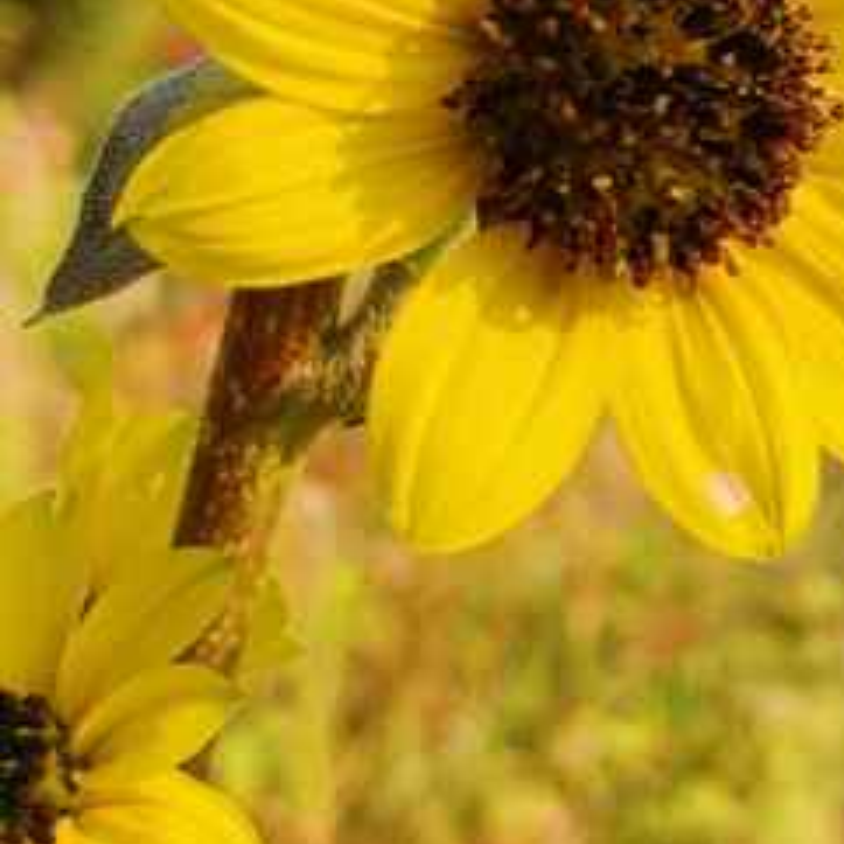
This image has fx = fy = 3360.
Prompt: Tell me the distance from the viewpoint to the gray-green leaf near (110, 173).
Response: roughly 17.7 centimeters

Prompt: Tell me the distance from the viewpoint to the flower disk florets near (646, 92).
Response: roughly 20.8 centimeters

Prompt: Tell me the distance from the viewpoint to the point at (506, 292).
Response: roughly 18.7 centimeters

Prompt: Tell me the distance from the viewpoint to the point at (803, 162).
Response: roughly 19.5 centimeters

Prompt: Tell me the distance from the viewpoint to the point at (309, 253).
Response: roughly 17.5 centimeters

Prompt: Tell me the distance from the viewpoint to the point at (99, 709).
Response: roughly 19.3 centimeters

